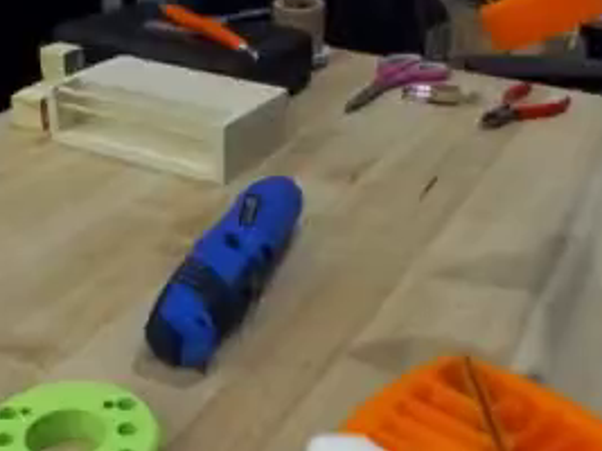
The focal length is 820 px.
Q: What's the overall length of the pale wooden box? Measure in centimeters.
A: 21.0
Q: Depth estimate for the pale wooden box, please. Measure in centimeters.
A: 68.0
